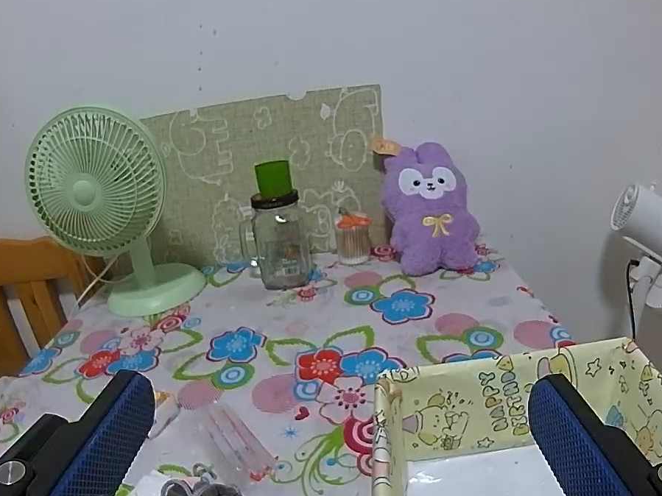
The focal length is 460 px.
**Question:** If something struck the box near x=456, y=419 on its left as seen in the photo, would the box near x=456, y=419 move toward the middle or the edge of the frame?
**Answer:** the edge

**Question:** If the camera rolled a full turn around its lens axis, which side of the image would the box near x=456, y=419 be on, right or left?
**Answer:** right

